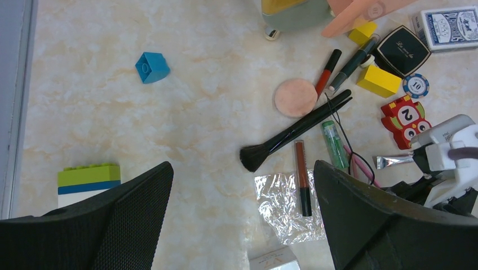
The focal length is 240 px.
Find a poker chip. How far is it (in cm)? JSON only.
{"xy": [415, 81], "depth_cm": 36.7}
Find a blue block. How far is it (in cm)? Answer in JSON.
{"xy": [151, 66], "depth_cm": 32.7}
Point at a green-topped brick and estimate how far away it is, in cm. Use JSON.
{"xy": [93, 174], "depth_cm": 30.3}
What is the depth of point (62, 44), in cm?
36.0
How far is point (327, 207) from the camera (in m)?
0.12
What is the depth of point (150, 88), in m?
0.35
